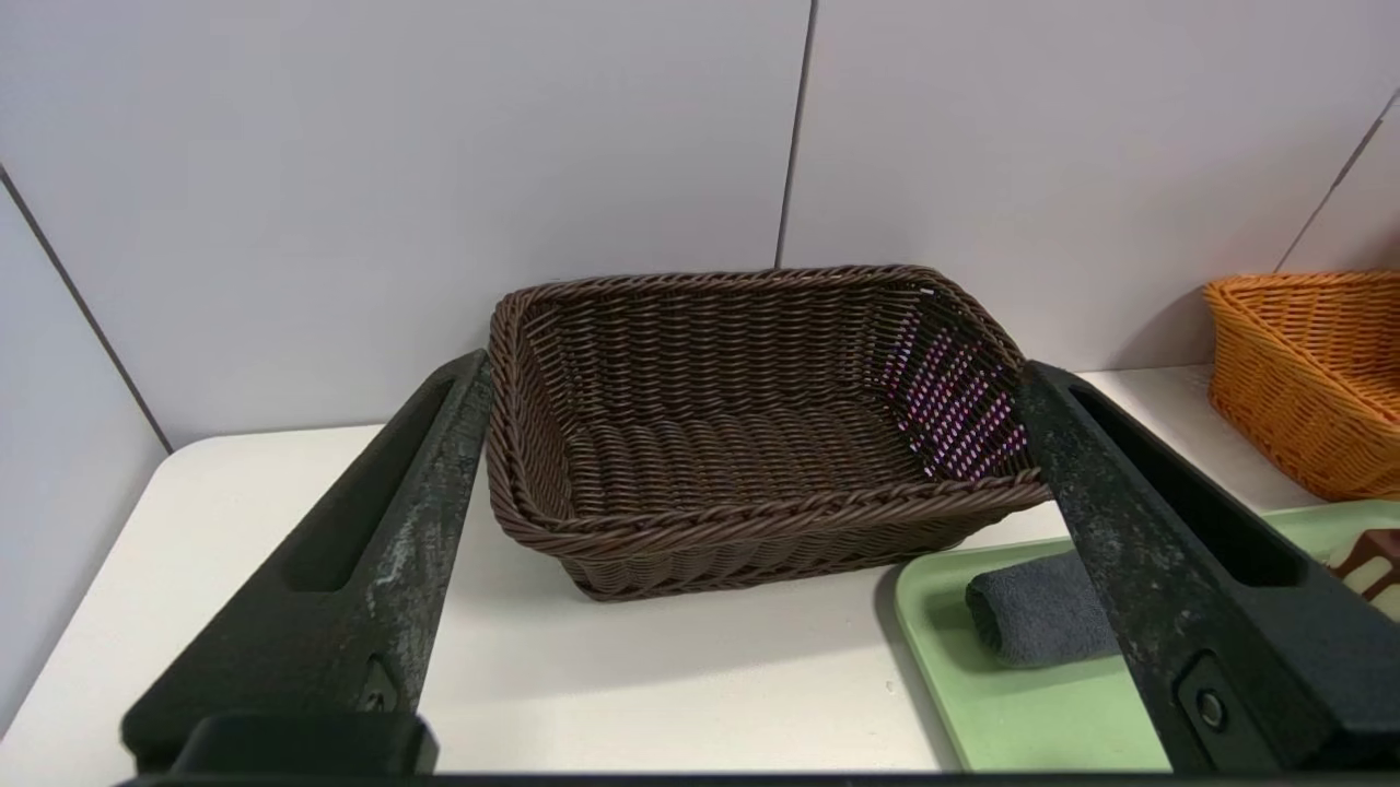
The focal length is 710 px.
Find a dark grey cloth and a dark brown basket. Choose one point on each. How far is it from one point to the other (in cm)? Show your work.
Dark grey cloth: pixel (1033, 602), depth ≈ 34.2 cm
Dark brown basket: pixel (756, 430), depth ≈ 48.0 cm
Gap across the image ≈ 14.7 cm
Depth gap = 48.0 - 34.2 = 13.8 cm
Total distance = √(gap across the image² + depth gap²) = √(14.7² + 13.8²) = 20.2 cm
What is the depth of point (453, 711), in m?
0.334
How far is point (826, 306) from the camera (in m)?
0.465
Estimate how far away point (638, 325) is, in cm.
44.6
